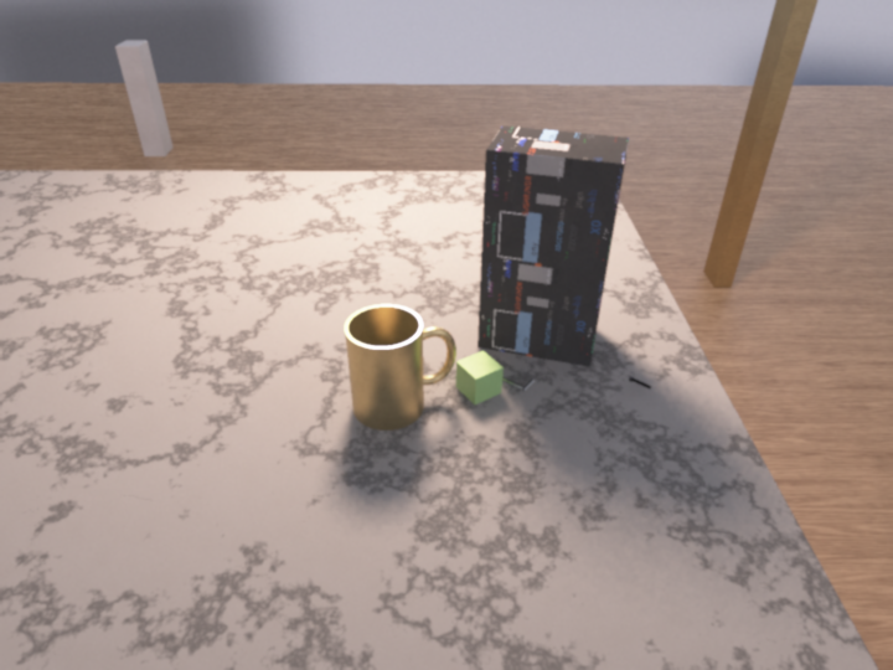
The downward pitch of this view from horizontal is 35 degrees.
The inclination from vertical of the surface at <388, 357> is 0 degrees.
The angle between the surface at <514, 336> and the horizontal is 90 degrees.
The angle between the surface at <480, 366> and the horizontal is 0 degrees.
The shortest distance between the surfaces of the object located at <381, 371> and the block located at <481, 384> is 1 centimetre.
